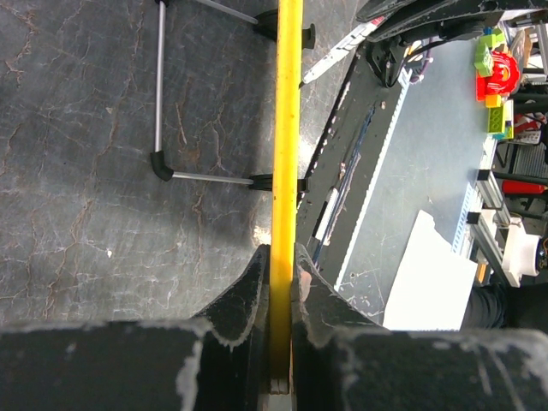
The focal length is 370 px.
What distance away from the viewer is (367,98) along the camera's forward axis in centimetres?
50.8

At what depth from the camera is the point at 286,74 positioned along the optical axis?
101 millimetres

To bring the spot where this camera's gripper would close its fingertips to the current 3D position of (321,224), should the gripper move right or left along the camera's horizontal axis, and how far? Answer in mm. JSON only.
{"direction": "right", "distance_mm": 56}

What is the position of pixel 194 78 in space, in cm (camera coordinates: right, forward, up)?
(-6.8, 32.0, 10.9)

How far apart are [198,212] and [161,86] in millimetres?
109

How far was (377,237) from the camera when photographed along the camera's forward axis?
54.7 centimetres

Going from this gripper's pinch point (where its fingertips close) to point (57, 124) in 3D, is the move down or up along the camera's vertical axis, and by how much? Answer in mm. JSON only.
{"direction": "up", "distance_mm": 73}

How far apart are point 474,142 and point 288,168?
854 mm

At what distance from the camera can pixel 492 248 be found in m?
0.887

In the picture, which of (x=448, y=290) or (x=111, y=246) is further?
(x=448, y=290)

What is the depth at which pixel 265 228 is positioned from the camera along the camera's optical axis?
38.9cm

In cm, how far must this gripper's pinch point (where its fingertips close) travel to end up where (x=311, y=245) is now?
30.1

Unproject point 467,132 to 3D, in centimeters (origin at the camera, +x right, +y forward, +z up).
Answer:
(41.5, 77.9, 15.7)

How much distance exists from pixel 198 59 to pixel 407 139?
393mm

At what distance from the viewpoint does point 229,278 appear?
0.361 metres

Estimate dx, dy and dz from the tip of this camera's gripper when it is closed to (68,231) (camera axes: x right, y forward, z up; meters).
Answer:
(-0.145, 0.112, 0.001)

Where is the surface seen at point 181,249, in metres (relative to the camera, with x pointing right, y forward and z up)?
(-0.079, 0.323, -0.038)

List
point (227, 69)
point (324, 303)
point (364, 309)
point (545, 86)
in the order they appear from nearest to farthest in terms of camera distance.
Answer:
point (324, 303), point (227, 69), point (364, 309), point (545, 86)

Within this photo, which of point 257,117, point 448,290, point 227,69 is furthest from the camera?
point 448,290

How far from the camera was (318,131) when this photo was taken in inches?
17.42

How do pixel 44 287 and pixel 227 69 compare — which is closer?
pixel 44 287

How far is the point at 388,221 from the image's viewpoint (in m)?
0.566

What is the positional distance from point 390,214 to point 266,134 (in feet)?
0.918

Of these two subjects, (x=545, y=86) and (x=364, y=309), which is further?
(x=545, y=86)

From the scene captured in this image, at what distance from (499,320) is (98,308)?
122.6 cm

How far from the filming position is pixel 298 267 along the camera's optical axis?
11.6cm

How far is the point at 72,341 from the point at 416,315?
703mm
